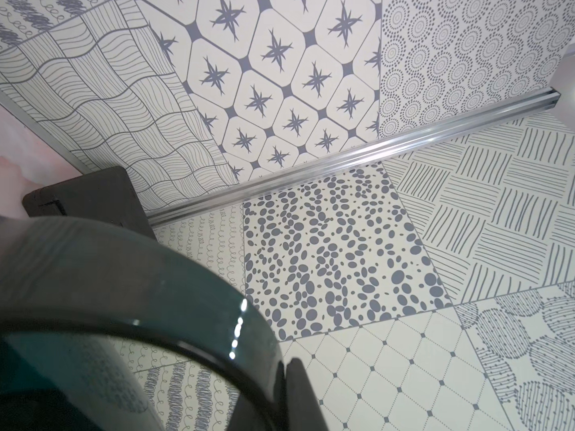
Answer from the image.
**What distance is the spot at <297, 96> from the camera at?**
51.2cm

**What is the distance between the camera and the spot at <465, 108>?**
59.4cm

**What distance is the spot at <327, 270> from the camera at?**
51.2cm

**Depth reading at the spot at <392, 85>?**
52.7cm

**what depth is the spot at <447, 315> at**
42.1cm

